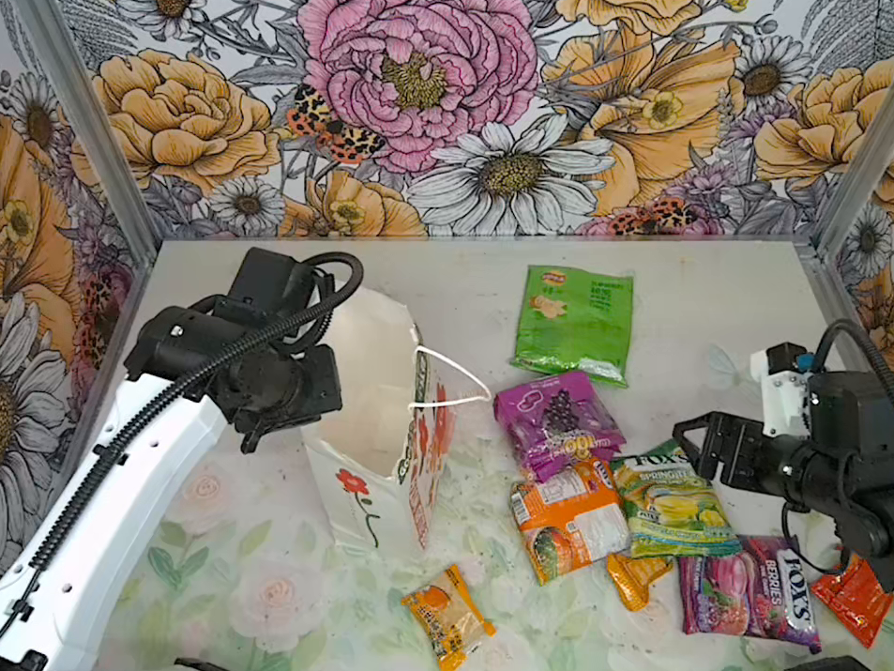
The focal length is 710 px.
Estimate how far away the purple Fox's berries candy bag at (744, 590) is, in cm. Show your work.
Endpoints: (678, 590), (811, 590)
Real span ~ 15.3 cm
Apparent span = 811 - 678 = 133 px
Depth = focal length * real span / apparent span = 710 * 15.3 / 133 = 81.7 cm
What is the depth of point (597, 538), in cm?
87.8
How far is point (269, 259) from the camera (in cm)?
57.2
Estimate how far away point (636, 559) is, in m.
0.86
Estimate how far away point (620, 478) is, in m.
0.94
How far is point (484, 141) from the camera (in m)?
1.11
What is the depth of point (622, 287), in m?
1.16
